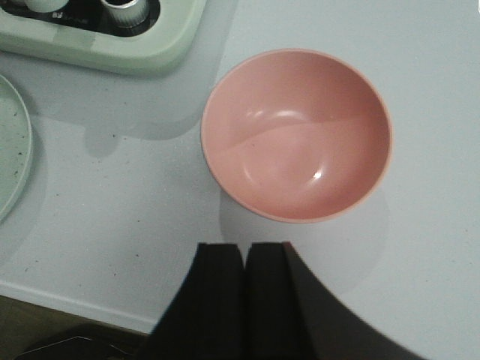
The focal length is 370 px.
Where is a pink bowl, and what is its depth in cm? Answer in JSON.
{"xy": [297, 127], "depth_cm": 29.9}
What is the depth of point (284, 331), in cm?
7.7
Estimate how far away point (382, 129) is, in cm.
26.1
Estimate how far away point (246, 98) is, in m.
0.284
